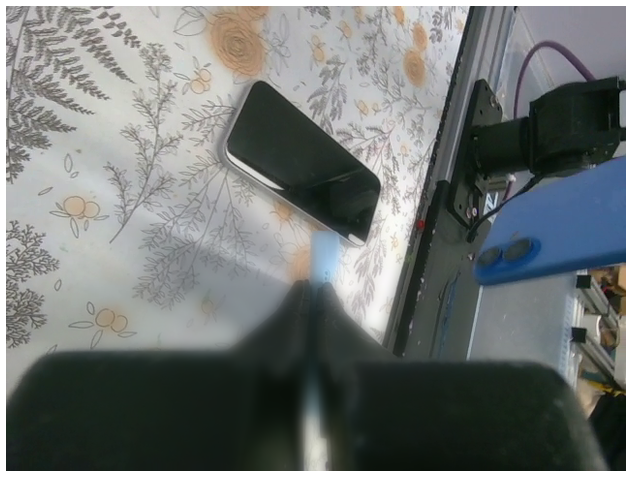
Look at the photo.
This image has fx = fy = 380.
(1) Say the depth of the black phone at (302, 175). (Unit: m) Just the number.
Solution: 0.284
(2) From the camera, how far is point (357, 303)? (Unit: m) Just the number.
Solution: 0.332
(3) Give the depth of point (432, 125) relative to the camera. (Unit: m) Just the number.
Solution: 0.425
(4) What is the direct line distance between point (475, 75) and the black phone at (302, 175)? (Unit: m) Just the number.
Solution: 0.350
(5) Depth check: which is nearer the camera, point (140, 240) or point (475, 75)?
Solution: point (140, 240)
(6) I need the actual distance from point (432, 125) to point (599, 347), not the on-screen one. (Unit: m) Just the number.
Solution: 0.649
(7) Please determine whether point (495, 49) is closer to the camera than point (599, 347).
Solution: Yep.
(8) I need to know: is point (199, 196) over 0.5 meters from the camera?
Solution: Nope.
